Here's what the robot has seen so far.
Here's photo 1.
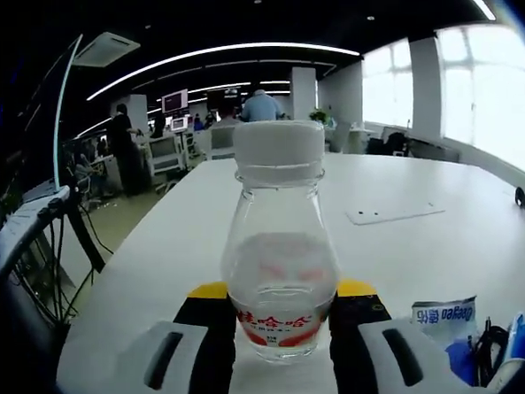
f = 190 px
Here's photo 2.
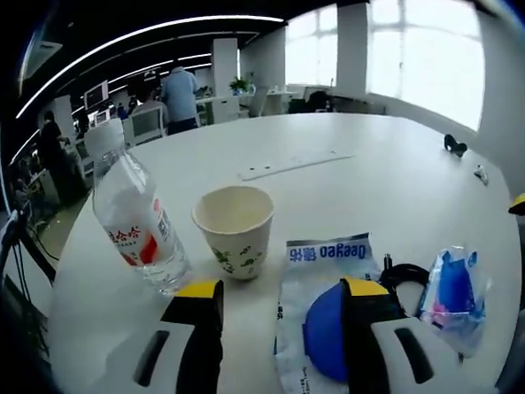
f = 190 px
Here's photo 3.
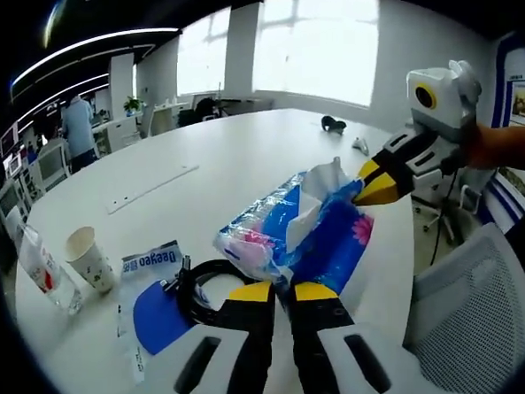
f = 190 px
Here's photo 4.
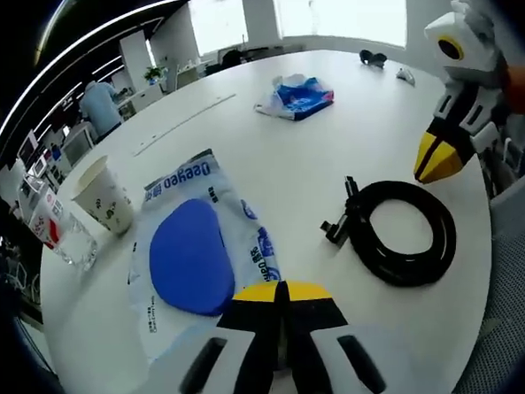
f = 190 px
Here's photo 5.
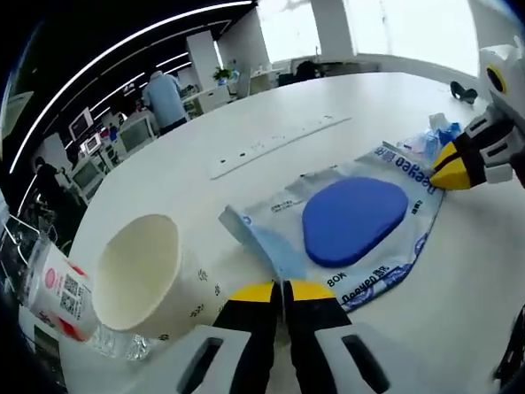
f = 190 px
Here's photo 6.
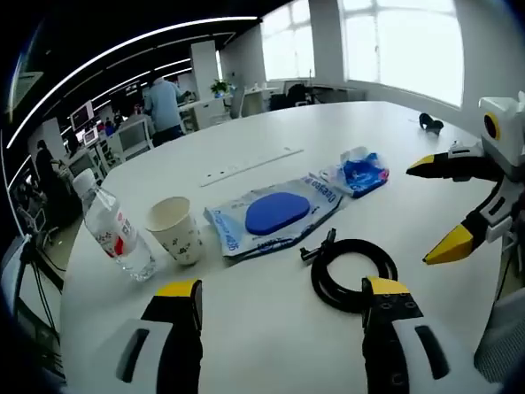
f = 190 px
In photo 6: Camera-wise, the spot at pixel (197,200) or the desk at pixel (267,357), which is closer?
the desk at pixel (267,357)

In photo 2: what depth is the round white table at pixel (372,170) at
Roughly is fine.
~0.38 metres

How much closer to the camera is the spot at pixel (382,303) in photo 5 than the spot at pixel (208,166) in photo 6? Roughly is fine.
0.41 metres

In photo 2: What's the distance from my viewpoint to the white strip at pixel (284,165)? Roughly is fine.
~0.41 metres

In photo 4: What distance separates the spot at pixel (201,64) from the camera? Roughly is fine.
~2.41 metres

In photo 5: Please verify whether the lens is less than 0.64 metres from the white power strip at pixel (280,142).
yes

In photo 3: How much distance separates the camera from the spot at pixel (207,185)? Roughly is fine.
~0.43 metres

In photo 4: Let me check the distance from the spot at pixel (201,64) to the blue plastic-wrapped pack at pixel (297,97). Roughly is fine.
~3.11 metres

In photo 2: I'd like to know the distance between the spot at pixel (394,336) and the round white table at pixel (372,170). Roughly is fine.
~0.42 metres

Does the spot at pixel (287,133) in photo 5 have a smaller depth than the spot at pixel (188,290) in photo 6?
no

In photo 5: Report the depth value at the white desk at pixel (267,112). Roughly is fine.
~0.47 metres

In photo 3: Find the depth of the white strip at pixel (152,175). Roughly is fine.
~0.48 metres

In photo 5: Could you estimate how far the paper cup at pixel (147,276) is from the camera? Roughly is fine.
~0.10 metres

